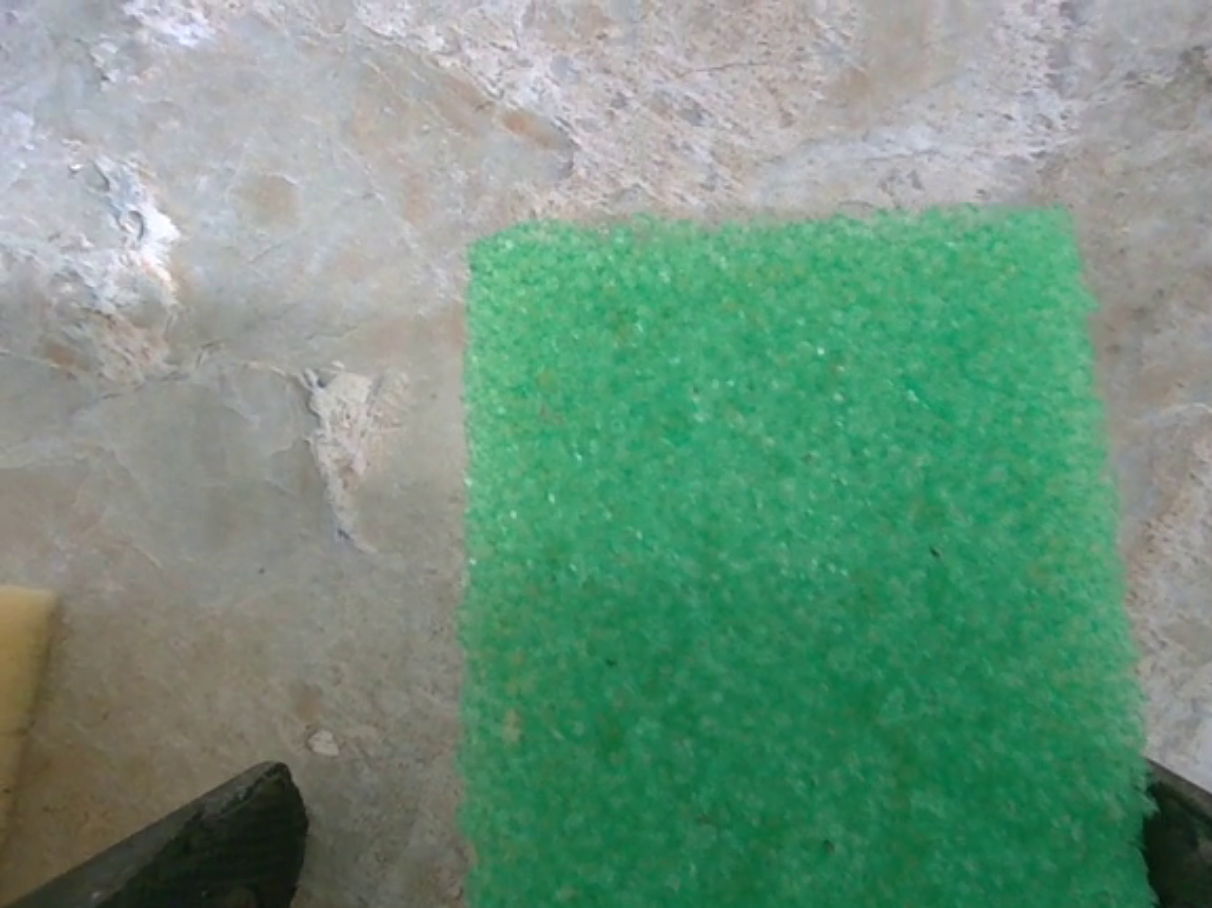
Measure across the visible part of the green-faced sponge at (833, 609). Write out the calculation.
Physical size ~ 8.2 cm
Endpoints: (460, 609), (1124, 609)
Apparent size = 1124 - 460 = 664 px
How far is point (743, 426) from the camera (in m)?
0.095
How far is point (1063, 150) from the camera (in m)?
0.113
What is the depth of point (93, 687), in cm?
10.2
